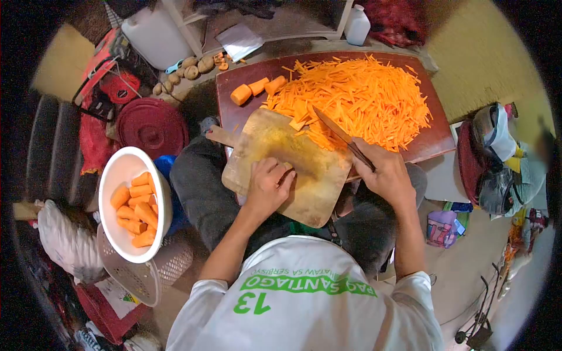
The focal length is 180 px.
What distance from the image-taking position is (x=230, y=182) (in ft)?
1.439

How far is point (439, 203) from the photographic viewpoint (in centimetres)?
79.9

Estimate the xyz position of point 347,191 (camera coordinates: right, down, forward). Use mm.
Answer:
(173, 21, 503)

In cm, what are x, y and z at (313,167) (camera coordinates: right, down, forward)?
(6.6, -4.3, 45.1)

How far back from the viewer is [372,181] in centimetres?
30.3

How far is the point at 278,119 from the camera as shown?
446mm

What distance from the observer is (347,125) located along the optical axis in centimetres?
40.8

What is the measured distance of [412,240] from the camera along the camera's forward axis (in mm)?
292

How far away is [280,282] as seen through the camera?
0.868 feet

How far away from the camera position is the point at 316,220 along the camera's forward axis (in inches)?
17.34

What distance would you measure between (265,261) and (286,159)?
0.821ft

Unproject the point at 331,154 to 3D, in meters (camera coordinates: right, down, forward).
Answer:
(0.111, -0.077, 0.447)

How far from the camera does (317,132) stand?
0.433m
